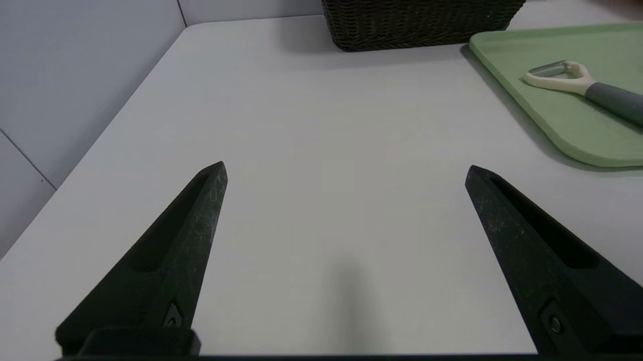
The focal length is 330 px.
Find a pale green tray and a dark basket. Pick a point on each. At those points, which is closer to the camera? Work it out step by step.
Pale green tray: at (597, 138), depth ≈ 27.4 cm
Dark basket: at (371, 24), depth ≈ 40.4 cm
Compare the depths: 27.4 < 40.4
Closer to the camera: pale green tray
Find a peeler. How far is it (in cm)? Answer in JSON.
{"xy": [619, 101], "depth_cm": 29.0}
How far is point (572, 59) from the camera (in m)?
0.38
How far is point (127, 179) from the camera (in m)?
0.28
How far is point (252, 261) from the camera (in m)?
0.21
